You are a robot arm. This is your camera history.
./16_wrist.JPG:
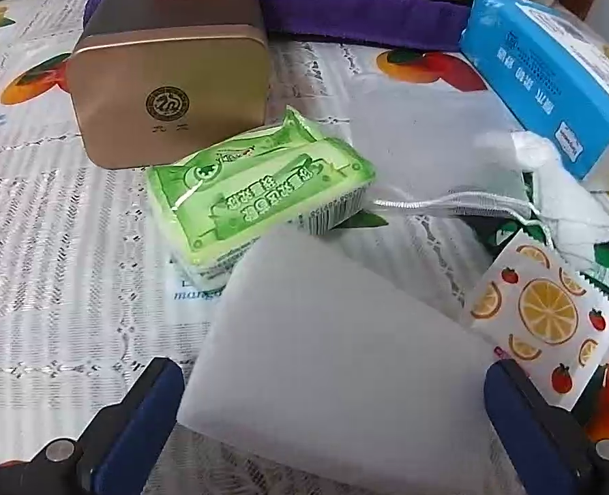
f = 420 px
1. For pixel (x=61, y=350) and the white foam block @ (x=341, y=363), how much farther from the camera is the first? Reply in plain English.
By about 2.1cm.
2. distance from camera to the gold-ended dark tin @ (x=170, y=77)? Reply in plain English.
Roughly 14.4cm from the viewpoint.
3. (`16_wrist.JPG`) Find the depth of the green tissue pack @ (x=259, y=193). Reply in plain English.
13.4cm from the camera.
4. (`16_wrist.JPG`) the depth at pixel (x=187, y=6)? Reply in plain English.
Depth: 14.7cm.
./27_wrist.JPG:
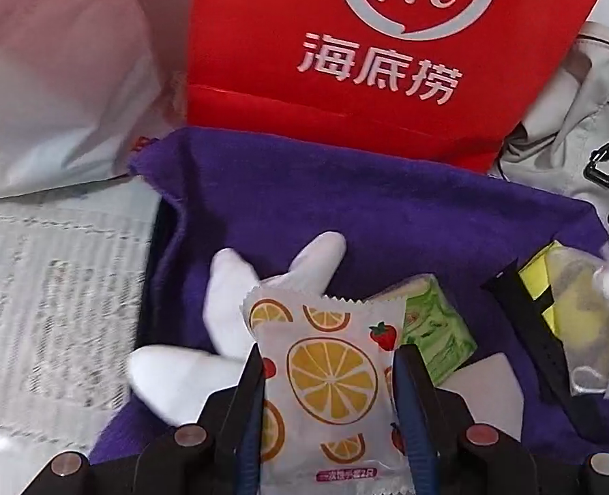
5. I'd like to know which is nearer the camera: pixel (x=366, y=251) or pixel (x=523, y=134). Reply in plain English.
Pixel (x=366, y=251) is closer to the camera.
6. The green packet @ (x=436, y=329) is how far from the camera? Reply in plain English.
Roughly 19.4cm from the viewpoint.
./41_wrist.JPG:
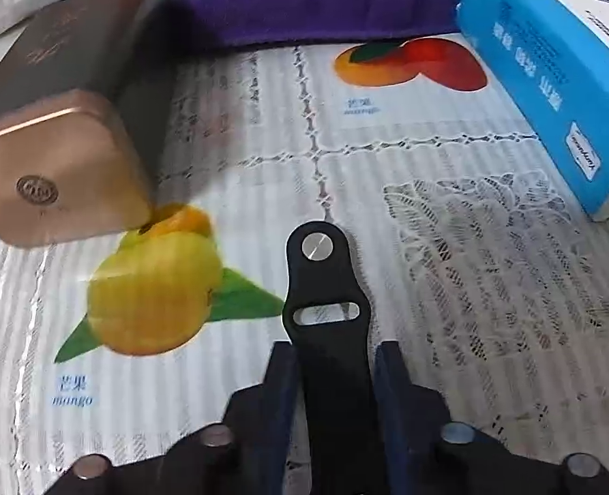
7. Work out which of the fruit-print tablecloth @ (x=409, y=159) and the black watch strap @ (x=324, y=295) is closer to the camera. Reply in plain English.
the black watch strap
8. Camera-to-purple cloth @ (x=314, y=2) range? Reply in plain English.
The camera is 19.6cm from the purple cloth @ (x=314, y=2).
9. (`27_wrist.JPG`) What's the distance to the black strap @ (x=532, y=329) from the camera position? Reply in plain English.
Looks like 23.2cm.
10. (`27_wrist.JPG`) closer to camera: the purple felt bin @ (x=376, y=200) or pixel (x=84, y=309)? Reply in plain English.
pixel (x=84, y=309)
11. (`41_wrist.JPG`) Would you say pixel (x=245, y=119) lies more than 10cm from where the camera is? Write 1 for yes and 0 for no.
1
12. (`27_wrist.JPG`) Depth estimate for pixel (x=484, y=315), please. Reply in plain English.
24.8cm or so.
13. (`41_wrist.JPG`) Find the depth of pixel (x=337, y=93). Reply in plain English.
It's about 19.3cm away.
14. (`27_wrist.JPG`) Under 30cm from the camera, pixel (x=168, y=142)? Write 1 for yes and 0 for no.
1
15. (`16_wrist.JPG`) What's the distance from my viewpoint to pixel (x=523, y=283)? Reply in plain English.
Looks like 15.0cm.
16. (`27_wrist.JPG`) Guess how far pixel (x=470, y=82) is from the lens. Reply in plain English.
Roughly 22.7cm.
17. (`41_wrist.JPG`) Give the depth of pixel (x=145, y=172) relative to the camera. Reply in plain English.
The camera is 14.7cm from pixel (x=145, y=172).
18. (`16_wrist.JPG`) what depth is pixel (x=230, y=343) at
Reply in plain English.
Approximately 9.6cm.
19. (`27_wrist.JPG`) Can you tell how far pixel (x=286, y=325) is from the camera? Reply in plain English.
Depth: 13.1cm.
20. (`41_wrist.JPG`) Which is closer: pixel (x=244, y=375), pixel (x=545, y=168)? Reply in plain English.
Pixel (x=244, y=375), by the look of it.
